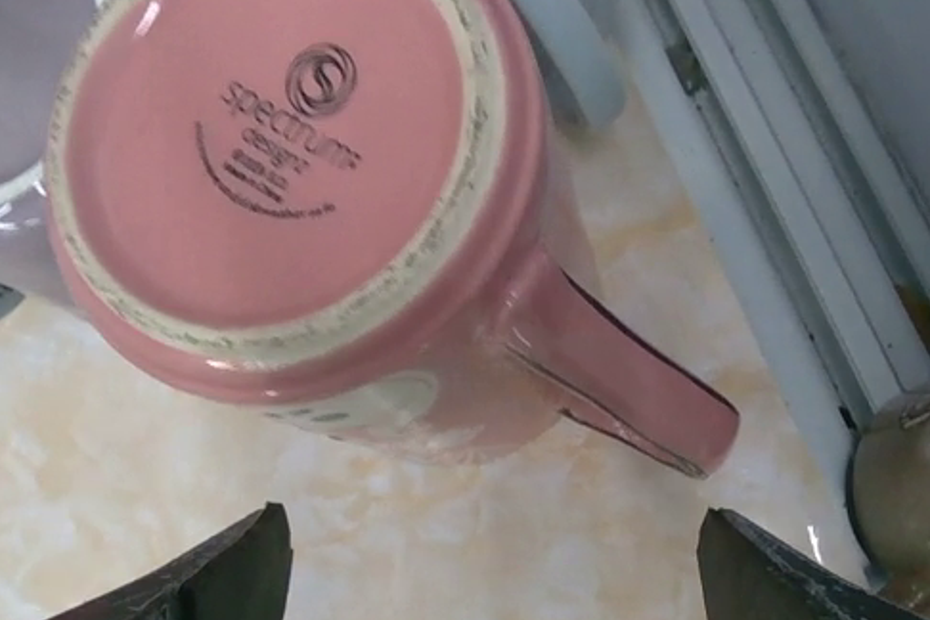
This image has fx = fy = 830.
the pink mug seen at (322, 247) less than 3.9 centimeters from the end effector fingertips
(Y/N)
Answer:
N
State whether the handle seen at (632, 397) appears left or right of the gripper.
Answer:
right
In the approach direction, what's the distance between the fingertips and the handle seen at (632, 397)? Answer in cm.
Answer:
approximately 2.2 centimeters
